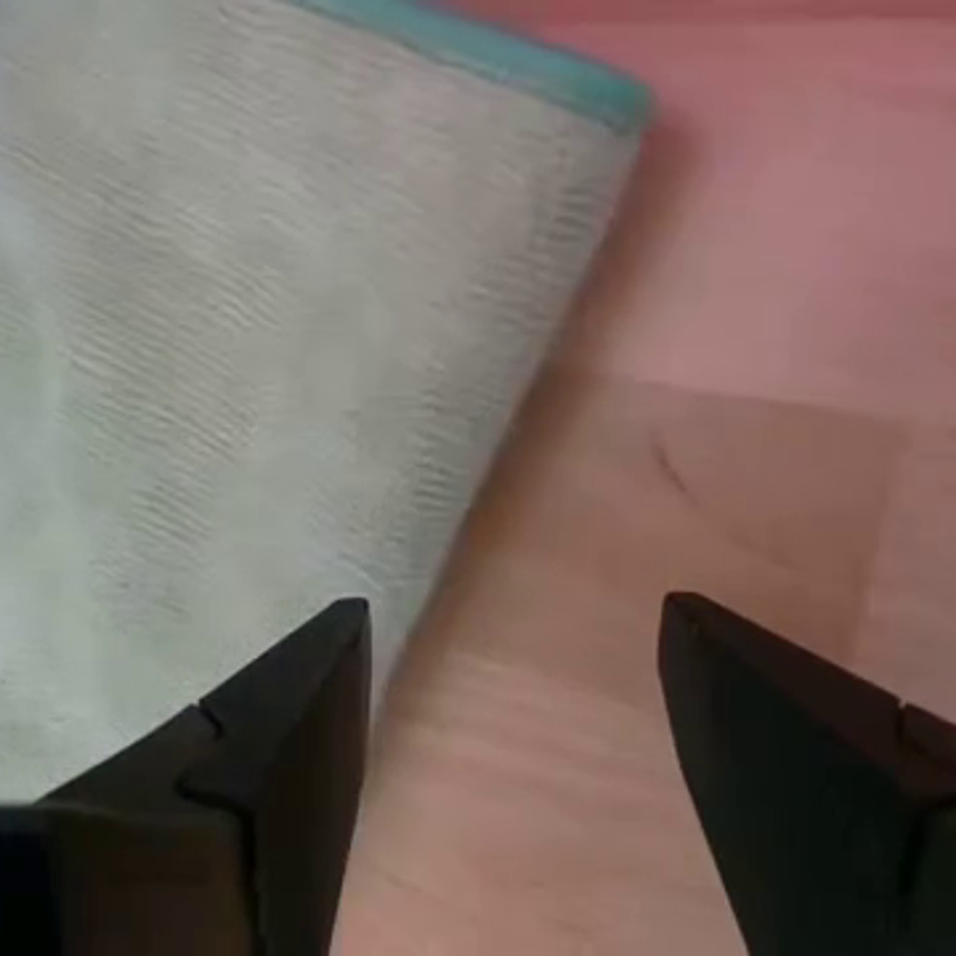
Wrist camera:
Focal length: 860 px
Compared with the towel at (176, 280), is the teal-stitched hem at (508, 57) down or up in the picture?
Answer: up
Can you tell me if the towel at (176, 280) is right or left of the teal-stitched hem at (508, 57) in this shot?
Answer: left
